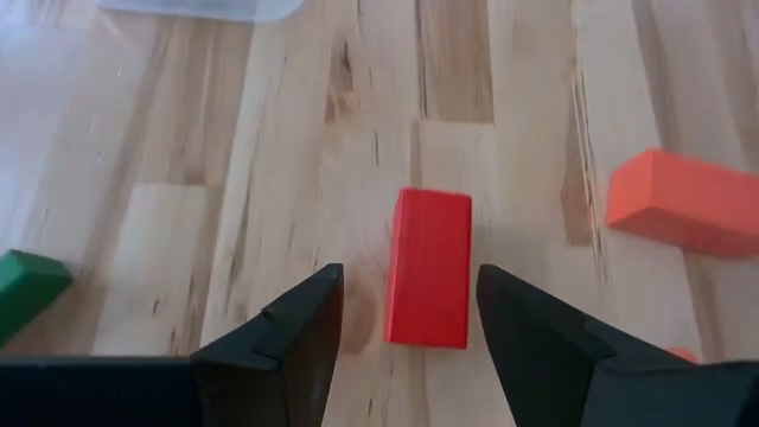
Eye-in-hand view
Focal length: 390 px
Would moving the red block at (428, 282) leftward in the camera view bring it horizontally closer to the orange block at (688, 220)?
No
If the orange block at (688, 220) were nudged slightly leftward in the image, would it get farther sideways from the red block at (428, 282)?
No
